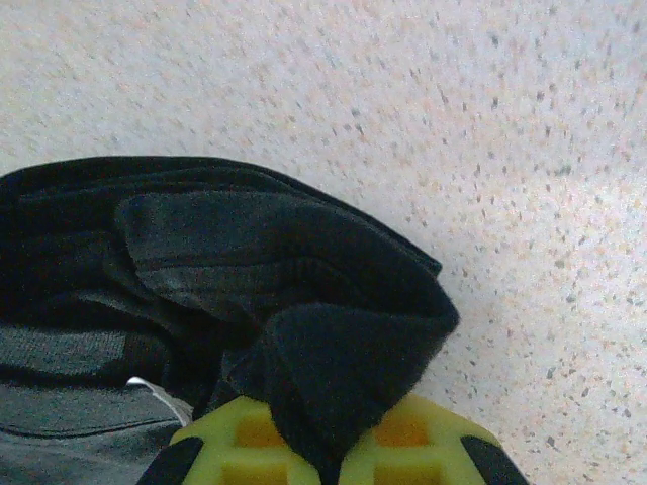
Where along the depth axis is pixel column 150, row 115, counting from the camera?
Approximately 261 mm.
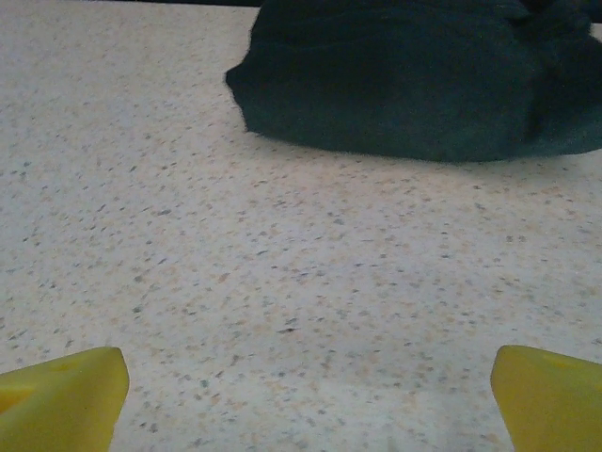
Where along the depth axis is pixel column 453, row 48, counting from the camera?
Approximately 213 mm.
